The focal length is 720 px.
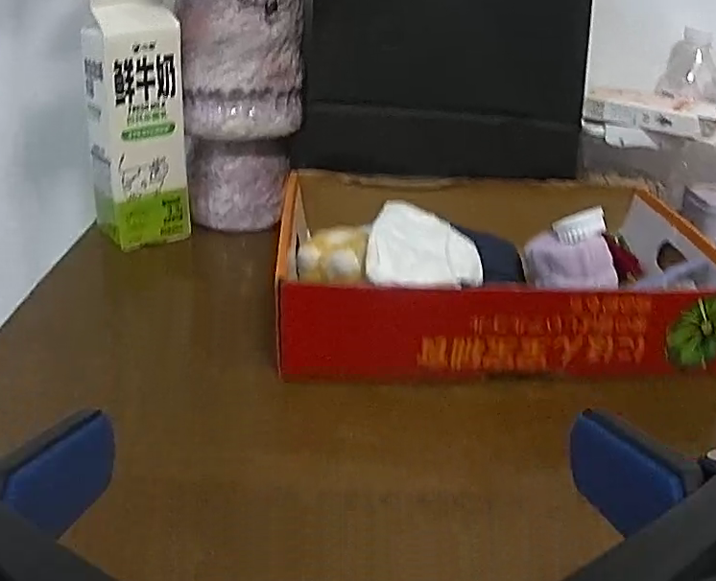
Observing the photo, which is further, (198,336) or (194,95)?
(194,95)

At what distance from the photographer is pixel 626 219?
25.95 inches

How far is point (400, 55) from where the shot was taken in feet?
2.031

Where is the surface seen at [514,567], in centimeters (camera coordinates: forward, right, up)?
(32.1, 7.5, -13.4)

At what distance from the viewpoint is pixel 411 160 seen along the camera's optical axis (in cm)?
65.5

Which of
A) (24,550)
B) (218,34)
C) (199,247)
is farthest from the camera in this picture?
(199,247)

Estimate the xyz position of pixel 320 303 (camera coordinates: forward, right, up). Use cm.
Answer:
(43.2, -2.3, -0.8)

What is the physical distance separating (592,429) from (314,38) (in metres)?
0.549

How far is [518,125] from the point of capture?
25.06 inches

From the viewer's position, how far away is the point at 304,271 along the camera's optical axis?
0.515m

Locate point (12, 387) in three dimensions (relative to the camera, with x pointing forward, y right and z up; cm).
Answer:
(43.1, -22.6, -6.7)

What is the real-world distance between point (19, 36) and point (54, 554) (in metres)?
0.799

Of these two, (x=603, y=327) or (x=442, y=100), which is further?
(x=442, y=100)

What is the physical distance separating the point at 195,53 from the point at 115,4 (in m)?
0.086

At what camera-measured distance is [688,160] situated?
0.707 meters

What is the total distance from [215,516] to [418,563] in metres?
0.104

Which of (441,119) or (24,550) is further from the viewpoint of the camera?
(441,119)

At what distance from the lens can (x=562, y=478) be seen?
0.380m

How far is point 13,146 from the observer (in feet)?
2.533

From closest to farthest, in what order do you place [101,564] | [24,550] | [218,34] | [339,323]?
[24,550] → [101,564] → [339,323] → [218,34]

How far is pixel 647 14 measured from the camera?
2.280 feet

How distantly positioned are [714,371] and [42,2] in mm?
755

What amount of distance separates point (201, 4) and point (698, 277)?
0.477 meters
